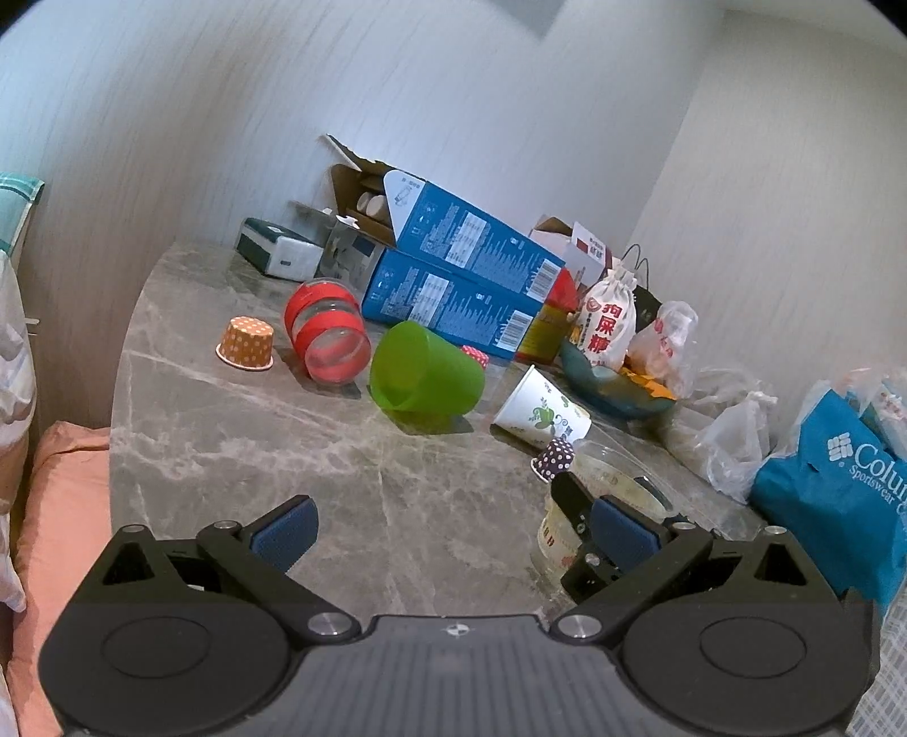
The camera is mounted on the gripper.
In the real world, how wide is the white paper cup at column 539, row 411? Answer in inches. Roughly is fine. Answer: about 3 inches
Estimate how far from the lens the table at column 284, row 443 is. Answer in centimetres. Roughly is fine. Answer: about 24 centimetres
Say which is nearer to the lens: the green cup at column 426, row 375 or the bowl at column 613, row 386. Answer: the green cup
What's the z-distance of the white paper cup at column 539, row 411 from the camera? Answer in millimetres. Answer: about 377 millimetres
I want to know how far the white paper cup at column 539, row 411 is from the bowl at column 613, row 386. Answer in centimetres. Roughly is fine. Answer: about 33 centimetres
